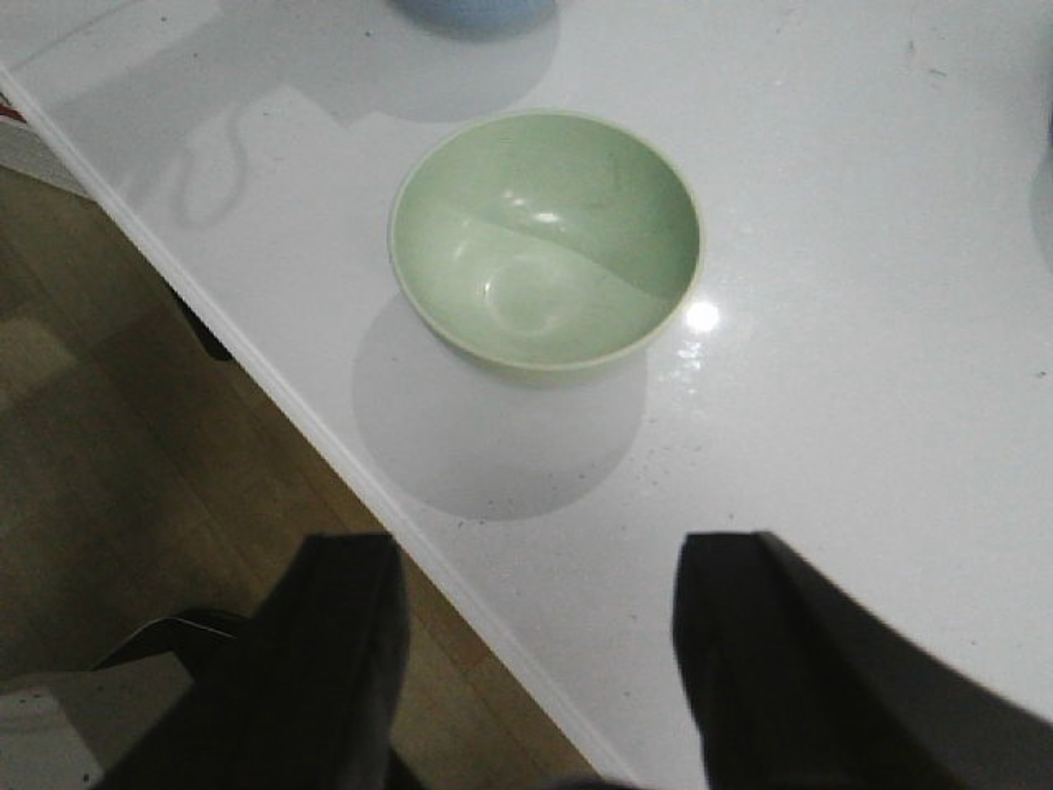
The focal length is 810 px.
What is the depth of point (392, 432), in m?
0.36
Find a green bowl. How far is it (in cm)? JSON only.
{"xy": [547, 239], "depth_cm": 38.9}
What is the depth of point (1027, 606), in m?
0.34
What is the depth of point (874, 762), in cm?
7.3
